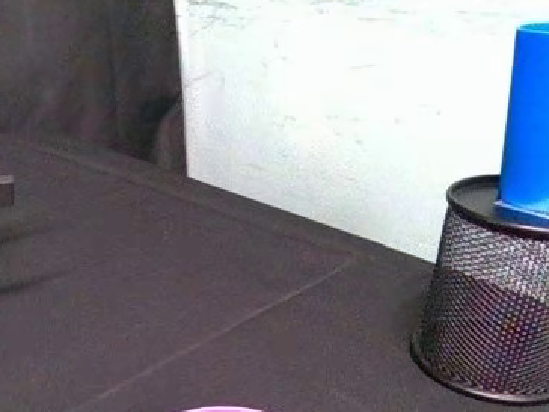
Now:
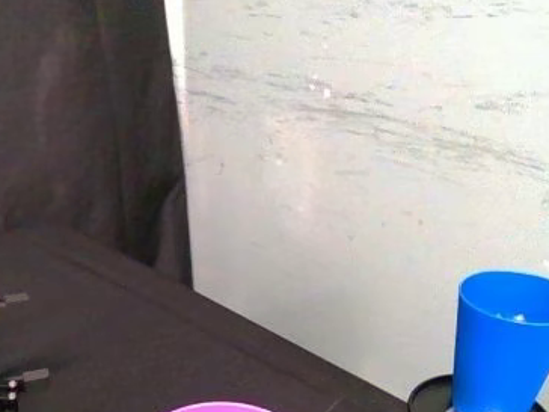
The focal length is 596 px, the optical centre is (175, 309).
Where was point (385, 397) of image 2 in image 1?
[408, 257]
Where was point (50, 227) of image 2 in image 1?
[36, 131]
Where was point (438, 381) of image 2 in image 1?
[482, 180]
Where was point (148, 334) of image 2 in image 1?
[137, 208]
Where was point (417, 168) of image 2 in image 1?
[437, 49]
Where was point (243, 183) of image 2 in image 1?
[245, 97]
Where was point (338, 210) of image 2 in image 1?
[348, 112]
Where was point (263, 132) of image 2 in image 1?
[267, 34]
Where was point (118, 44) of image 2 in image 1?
out of view
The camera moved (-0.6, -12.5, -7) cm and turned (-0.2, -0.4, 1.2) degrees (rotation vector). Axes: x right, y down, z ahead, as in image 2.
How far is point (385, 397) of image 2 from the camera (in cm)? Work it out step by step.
Match in image 1: (408, 257)
Lens distortion: small
Corrected for the turn = (408, 257) rotated by (0.2, 0.4, -1.2) degrees = (412, 250)
Shift in y = 250 - 397 = -147 px
Pixels from centre = 250 - 309 = -59 px
Depth = (focal length · move down - pixels from centre · move ahead) / shift = (596 · (-12.5) - (-59) · (-7)) / (-147) = (-7450 - 413) / (-147) = -7863 / (-147) = 53.5 cm
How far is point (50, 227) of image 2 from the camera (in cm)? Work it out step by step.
Match in image 1: (36, 131)
Lens distortion: small
Corrected for the turn = (36, 131) rotated by (0.2, 0.4, -1.2) degrees = (37, 132)
Shift in y = 132 - 227 = -95 px
Pixels from centre = 132 - 309 = -177 px
Depth = (focal length · move down - pixels from centre · move ahead) / shift = (596 · (-12.5) - (-177) · (-7)) / (-95) = (-7450 - 1239) / (-95) = -8689 / (-95) = 91.5 cm
